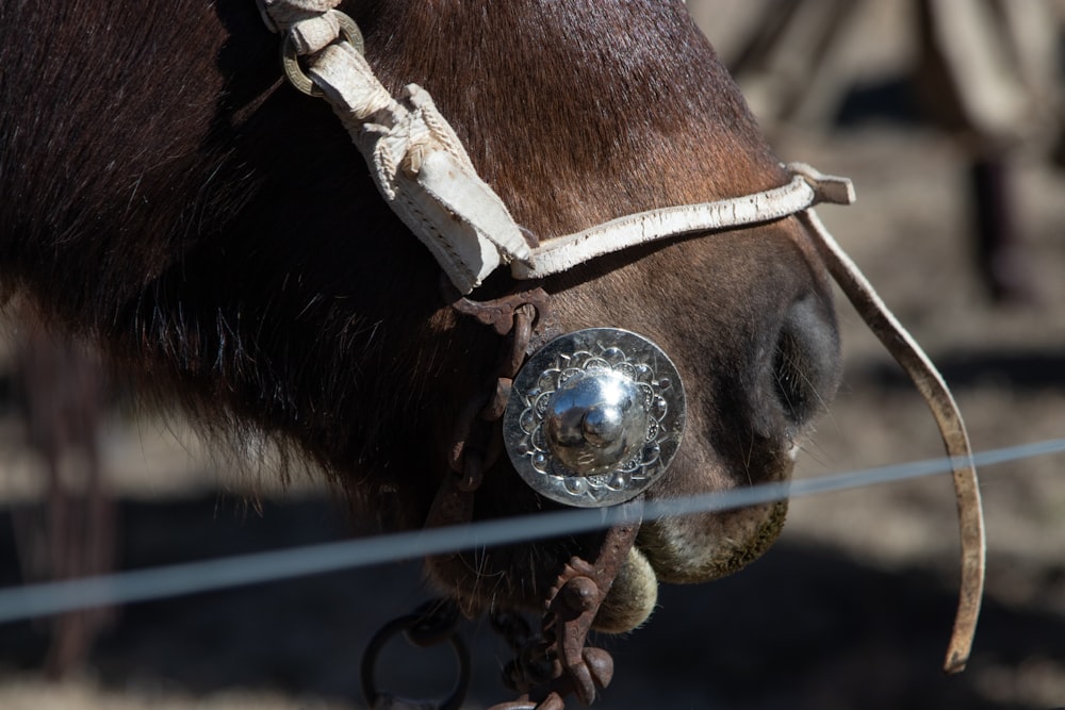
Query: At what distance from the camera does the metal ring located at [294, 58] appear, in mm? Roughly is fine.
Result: 752mm
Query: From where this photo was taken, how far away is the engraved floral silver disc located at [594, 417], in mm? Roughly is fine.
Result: 763mm
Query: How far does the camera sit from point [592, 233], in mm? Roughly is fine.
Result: 758mm
